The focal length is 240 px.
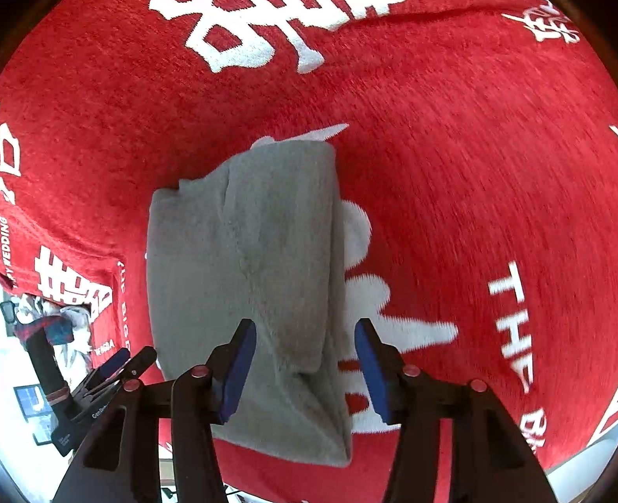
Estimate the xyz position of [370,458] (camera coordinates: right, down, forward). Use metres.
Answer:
(0.053, 0.172, 0.141)

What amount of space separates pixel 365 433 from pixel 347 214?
0.177 metres

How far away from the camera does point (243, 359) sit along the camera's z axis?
3.84 inches

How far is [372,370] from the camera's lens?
3.47 inches

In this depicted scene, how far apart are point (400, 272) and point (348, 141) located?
11.7 centimetres

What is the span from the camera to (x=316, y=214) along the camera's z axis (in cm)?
16.5

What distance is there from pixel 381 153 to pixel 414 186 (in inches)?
1.53

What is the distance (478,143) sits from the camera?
14.4 cm

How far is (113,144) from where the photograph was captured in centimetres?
17.2

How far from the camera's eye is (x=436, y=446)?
0.042 metres

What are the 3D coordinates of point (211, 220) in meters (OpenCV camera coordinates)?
(-0.092, -0.030, 0.213)

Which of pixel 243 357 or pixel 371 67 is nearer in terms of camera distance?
pixel 243 357

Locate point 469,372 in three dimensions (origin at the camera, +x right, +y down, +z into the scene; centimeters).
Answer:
(11.3, 8.2, 12.4)

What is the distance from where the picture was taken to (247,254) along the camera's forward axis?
7.17 inches

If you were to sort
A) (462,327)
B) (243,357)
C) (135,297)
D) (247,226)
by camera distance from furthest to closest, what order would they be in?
(135,297) → (247,226) → (462,327) → (243,357)

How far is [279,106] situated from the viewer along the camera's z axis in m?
0.219

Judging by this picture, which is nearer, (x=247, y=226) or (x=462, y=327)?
(x=462, y=327)

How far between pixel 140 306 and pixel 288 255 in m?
0.384

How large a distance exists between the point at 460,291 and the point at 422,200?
7.0 cm

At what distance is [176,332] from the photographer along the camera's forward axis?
0.705ft

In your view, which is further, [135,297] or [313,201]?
[135,297]

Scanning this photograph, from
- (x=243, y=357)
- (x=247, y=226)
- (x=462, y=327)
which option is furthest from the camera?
(x=247, y=226)

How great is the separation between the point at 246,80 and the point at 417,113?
6.10 inches
